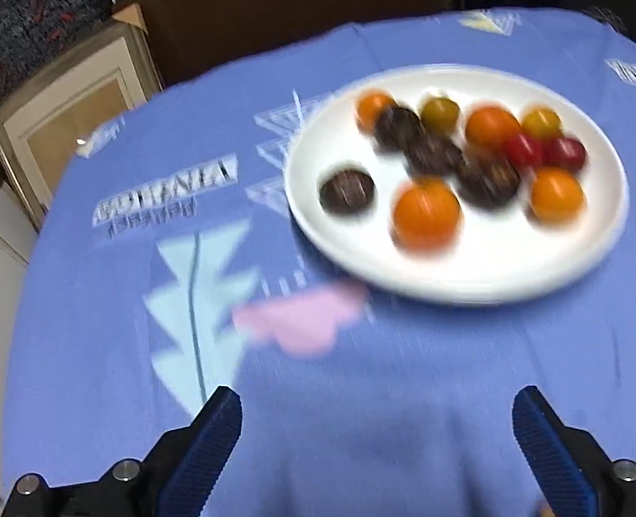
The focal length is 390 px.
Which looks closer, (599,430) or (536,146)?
(599,430)

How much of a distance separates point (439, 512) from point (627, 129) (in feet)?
1.22

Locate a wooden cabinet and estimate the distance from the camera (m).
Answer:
(69, 111), 0.913 m

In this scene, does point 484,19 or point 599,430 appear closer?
point 599,430

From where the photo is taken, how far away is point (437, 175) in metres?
0.27

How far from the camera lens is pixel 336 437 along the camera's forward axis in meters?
0.19

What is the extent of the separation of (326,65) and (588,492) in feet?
1.58

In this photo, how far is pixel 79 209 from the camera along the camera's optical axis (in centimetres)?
38.9

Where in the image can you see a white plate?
(507, 273)

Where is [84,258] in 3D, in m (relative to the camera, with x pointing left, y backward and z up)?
(0.234, -0.334, 0.005)

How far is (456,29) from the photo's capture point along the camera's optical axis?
0.44 metres

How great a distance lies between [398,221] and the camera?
0.750 ft

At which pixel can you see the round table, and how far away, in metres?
(444, 355), 0.204 metres

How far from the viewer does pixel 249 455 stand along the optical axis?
7.81 inches

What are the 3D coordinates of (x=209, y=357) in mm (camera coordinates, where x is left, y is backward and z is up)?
(73, -240, -63)

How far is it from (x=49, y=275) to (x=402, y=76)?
1.340 feet

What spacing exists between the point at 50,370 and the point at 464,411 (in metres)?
0.33

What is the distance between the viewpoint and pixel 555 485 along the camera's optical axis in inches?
2.59

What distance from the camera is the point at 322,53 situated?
45.8 cm
